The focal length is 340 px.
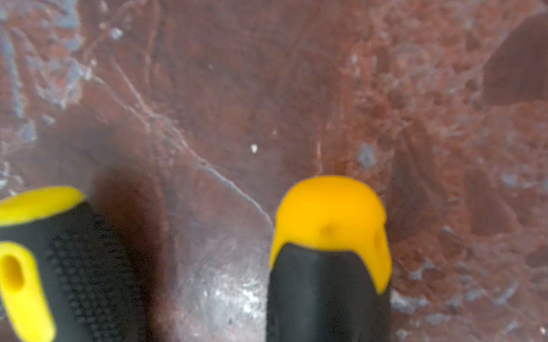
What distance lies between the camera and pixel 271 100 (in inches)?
3.23

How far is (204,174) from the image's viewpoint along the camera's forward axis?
0.294 ft

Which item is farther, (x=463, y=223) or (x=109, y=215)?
(x=109, y=215)

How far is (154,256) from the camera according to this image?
0.098 metres

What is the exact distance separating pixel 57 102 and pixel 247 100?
0.159 feet

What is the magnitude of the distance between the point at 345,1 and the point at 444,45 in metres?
0.023

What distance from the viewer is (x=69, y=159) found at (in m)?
0.098

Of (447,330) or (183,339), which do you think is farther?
(183,339)

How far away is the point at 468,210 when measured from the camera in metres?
0.074

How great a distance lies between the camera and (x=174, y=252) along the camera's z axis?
96mm

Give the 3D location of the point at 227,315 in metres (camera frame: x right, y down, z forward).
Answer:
(-0.013, 0.039, 0.096)

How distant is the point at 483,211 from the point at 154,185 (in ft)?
0.270

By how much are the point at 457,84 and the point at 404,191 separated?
0.024 meters

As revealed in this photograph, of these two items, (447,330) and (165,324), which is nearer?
(447,330)

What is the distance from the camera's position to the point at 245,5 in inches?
3.16

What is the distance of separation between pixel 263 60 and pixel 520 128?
5.9cm

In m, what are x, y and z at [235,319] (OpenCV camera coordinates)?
(-0.010, 0.040, 0.095)

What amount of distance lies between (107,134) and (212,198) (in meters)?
0.030

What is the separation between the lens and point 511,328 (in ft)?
0.249

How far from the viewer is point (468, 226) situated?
0.246 feet

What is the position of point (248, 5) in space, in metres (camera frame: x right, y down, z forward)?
(-0.005, -0.033, 0.080)
